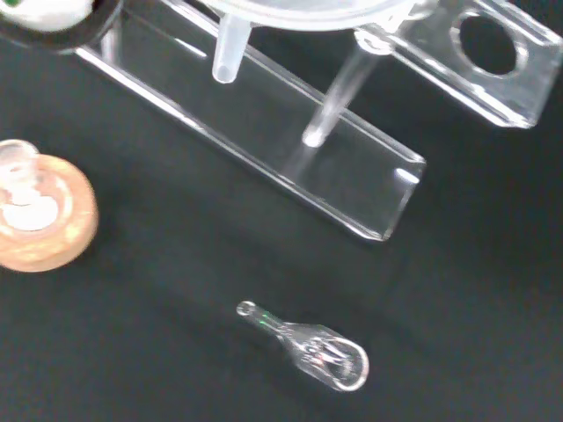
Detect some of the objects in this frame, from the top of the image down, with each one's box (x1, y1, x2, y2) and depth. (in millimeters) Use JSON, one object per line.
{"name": "clear acrylic rack", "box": [76, 0, 426, 241], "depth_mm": 469}
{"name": "round wooden stand", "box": [0, 155, 99, 273], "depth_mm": 368}
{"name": "small clear glass flask", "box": [237, 301, 369, 392], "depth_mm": 405}

